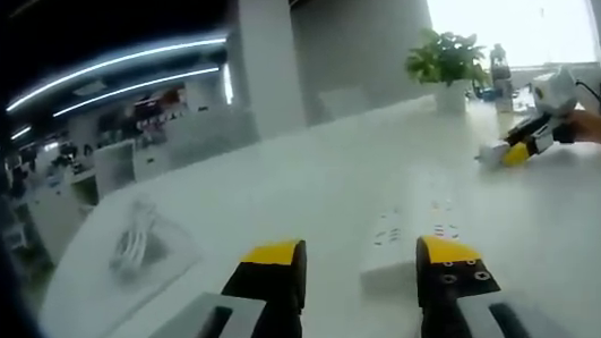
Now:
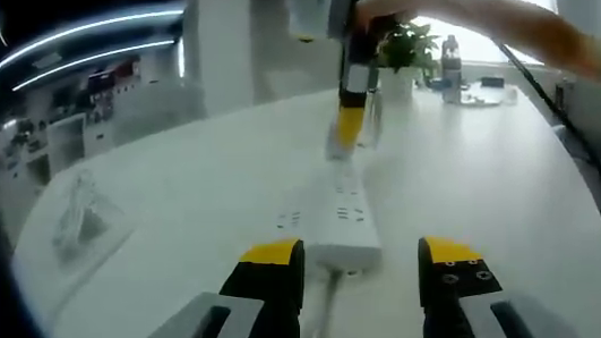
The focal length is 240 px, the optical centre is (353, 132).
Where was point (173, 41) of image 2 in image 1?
[218, 68]
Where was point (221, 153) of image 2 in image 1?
[284, 176]
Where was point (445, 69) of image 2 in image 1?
[495, 79]
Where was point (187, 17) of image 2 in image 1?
[230, 45]
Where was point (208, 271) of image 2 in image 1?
hidden
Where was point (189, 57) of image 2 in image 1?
[237, 83]
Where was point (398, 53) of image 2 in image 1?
[449, 67]
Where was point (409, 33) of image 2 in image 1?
[456, 45]
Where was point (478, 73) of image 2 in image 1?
[523, 78]
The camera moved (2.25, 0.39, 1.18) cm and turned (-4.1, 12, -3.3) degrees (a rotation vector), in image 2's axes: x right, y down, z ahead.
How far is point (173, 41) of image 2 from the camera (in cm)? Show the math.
Same point in image 1: (218, 68)
Lens distortion: too large to triangulate
Depth ≈ 318.4 cm
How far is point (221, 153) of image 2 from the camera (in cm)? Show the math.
Same point in image 1: (284, 176)
Lens distortion: too large to triangulate
Depth ≈ 43.0 cm
